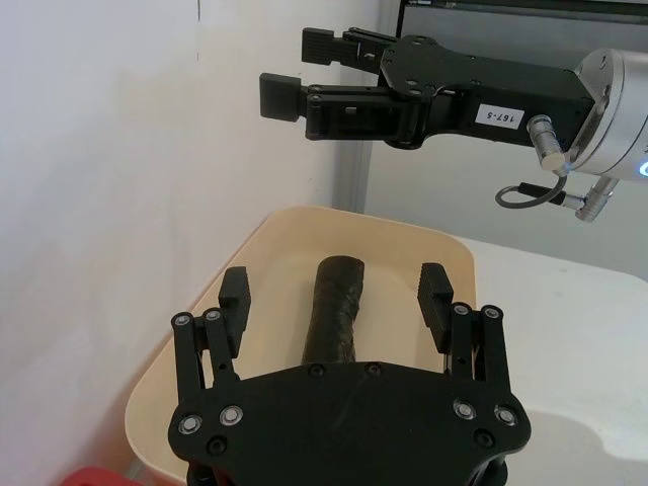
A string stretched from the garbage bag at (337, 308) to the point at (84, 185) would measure 29.2 centimetres.
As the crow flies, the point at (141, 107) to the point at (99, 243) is 8.6 centimetres.
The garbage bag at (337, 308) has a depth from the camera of 44.6 centimetres.
